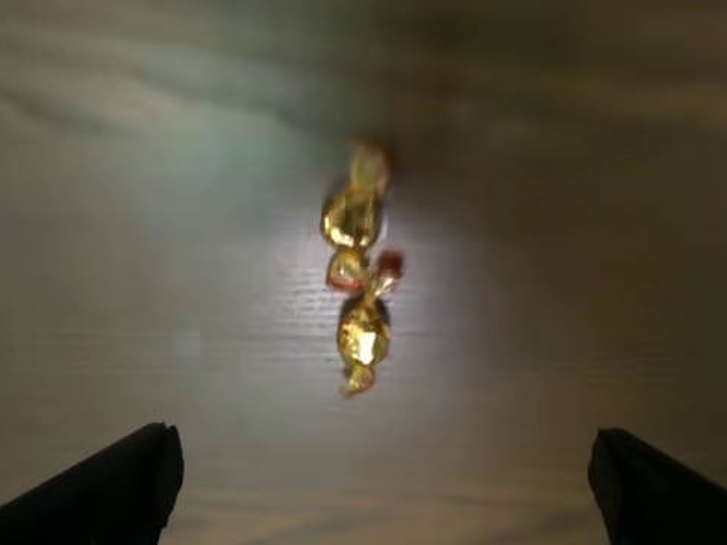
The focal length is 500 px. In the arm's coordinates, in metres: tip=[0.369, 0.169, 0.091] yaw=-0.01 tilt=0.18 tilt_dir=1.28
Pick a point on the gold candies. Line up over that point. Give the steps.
Gold candies: pixel (356, 288)
Where the gripper would land: (382, 271)
Error right in the picture ≈ -0.010 m
Error up in the picture ≈ -0.006 m
Picture right, in the arm's axes = (cos(yaw), sin(yaw)) = (cos(-0.01), sin(-0.01)) = (1.000, -0.010)
Picture up, in the arm's axes = (-sin(yaw), cos(yaw)) = (0.010, 1.000)
Move = error right × picture right + error up × picture up = -0.010 × (1.000, -0.010) + (-0.006) × (0.010, 1.000) = (-0.010, -0.006) m
Target = tip + move = (0.369, 0.169) + (-0.010, -0.006) = (0.359, 0.163) m
Distance to move = √((-0.010)² + (-0.006)²) = 0.012 m
Already lined up (within 0.02 m)? 0.012 < 0.02, so yes
